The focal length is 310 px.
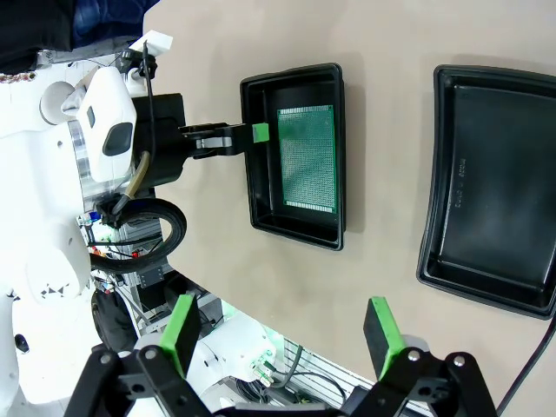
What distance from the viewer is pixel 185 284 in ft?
8.72

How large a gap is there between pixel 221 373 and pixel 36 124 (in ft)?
8.81

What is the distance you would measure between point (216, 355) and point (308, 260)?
41.4 centimetres

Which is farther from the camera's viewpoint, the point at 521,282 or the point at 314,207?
the point at 314,207

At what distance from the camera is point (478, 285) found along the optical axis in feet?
0.76

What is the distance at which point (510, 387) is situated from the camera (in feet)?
0.77

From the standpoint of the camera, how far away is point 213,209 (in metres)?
0.52

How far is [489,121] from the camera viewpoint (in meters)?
0.21

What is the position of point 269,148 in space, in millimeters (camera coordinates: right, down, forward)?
(-10, -87, 388)

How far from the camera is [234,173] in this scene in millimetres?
455

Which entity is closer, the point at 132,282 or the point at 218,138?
the point at 218,138

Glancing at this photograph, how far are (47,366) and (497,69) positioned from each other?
346.2 centimetres

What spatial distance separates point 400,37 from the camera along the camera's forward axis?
23.8 cm

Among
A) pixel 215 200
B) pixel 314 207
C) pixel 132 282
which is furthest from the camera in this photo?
pixel 132 282

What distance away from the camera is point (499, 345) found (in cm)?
24.2

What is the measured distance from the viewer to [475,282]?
0.23 meters

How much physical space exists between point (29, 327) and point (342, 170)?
3.08 m

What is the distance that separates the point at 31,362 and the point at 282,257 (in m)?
3.15

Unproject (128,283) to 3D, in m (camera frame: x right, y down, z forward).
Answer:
(-0.862, 0.382, 1.628)

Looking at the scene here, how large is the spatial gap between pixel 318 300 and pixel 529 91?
0.35 metres

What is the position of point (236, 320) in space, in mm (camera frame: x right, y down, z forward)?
(-105, 265, 769)

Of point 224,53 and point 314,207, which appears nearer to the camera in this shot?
point 314,207

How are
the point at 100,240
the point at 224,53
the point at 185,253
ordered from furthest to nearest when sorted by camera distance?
the point at 100,240
the point at 185,253
the point at 224,53
